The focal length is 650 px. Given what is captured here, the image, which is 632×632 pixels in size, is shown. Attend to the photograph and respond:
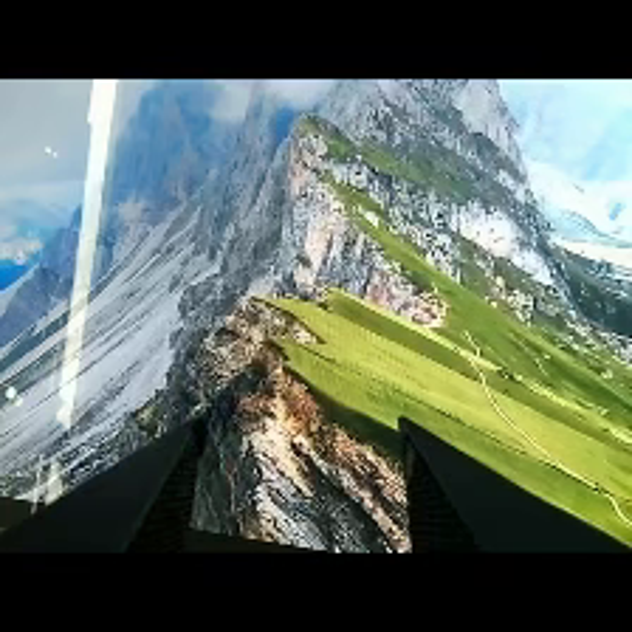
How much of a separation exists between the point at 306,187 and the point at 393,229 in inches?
4.42

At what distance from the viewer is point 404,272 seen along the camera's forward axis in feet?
2.145

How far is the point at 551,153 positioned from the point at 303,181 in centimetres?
25.0

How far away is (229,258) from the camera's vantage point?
728mm

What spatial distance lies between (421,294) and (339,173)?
16.4cm

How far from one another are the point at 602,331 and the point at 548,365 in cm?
5.3

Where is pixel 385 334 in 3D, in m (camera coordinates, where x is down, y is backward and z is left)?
(-0.017, -0.650, -0.110)

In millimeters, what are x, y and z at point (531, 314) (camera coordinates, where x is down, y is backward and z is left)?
(-34, -599, -237)

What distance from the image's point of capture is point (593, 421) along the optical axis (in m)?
0.558

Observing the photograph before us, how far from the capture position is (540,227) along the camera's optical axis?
60.9 cm

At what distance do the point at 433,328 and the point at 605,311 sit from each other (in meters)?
0.150

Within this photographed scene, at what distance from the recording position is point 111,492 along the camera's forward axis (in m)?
0.120

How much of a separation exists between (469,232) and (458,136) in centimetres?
10.1

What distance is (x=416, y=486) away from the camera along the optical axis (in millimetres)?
148

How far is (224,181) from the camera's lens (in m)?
0.736

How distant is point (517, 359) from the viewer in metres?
0.595

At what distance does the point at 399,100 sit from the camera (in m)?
0.680

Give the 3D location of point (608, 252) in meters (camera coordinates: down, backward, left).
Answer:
(-0.088, -0.580, -0.297)
